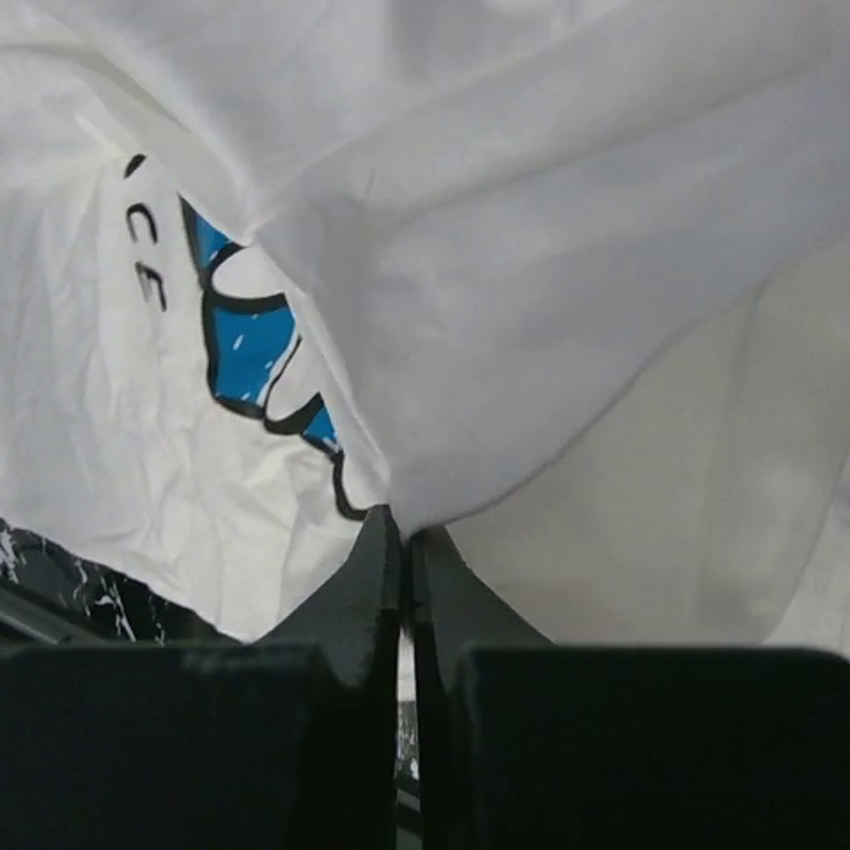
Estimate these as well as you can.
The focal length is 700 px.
Is the white cloth at (498, 199) on the left or right of the gripper as seen in the photo? Tell me briefly.
I'm going with right.
How far forward along the tool axis does the white cloth at (498, 199) sit relative to the gripper's fingertips (meters)? Round it. Tell me briefly.
0.12m from the fingertips.
